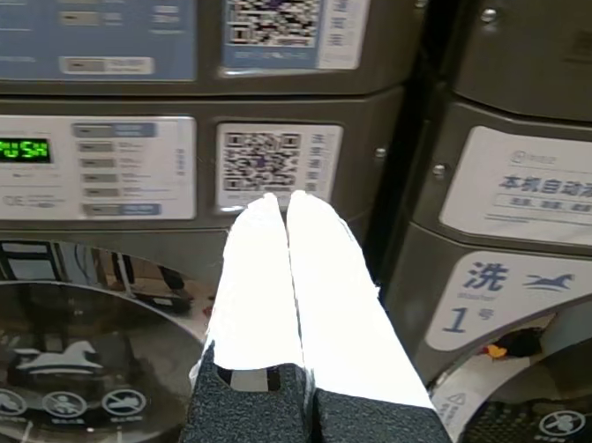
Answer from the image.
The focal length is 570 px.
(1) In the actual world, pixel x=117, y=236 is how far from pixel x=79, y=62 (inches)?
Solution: 6.7 in.
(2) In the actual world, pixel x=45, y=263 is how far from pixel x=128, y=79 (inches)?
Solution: 8.8 in.
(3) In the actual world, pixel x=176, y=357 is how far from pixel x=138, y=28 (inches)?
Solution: 15.8 in.
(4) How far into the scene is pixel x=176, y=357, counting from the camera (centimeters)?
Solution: 66.0 cm.
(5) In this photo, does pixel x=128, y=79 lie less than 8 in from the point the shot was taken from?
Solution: No.
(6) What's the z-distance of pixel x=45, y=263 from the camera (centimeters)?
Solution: 53.4 cm.
